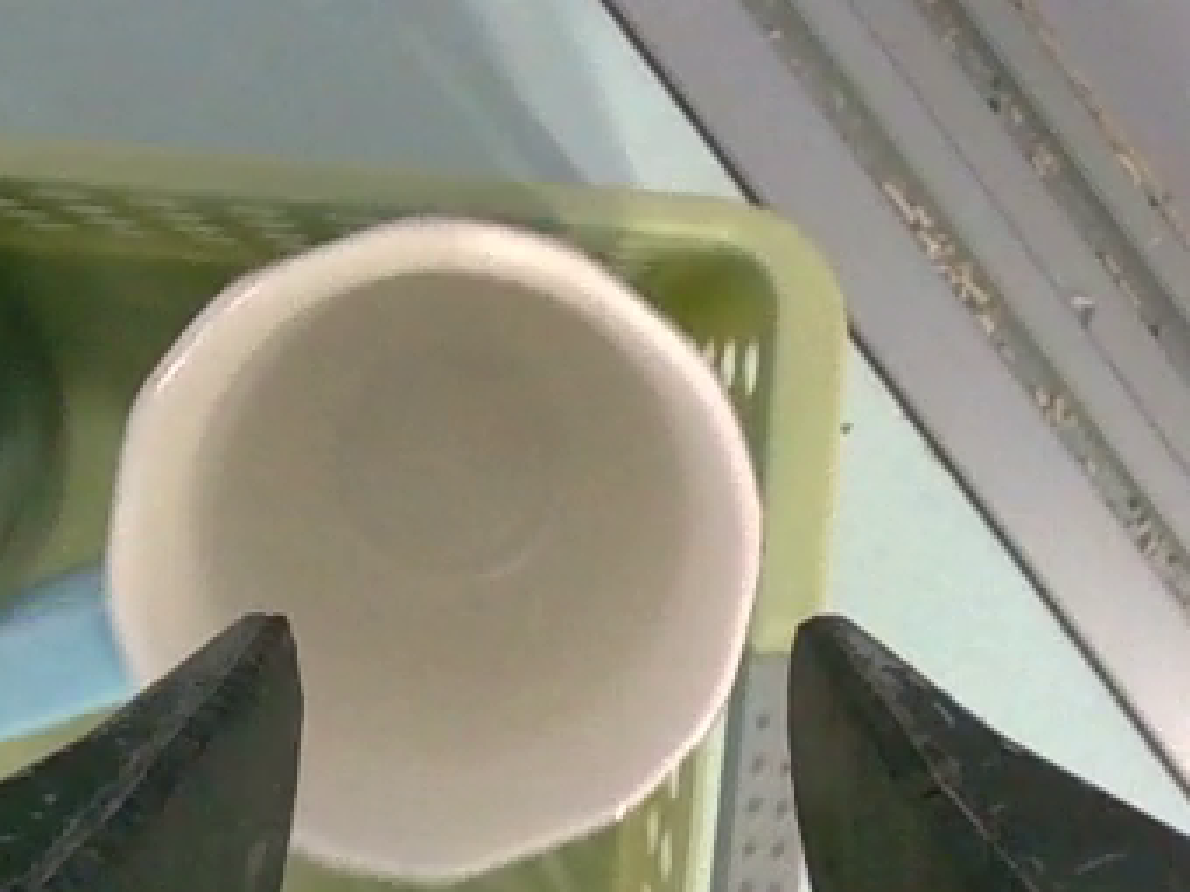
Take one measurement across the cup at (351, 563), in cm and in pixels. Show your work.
True size ≈ 8.0 cm
Endpoints: (144, 392), (638, 800)
Size in pixels = sqrt((638 - 144)^2 + (800 - 392)^2) = 641 px
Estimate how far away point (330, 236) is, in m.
0.24
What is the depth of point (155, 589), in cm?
19.1
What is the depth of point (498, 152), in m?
0.29
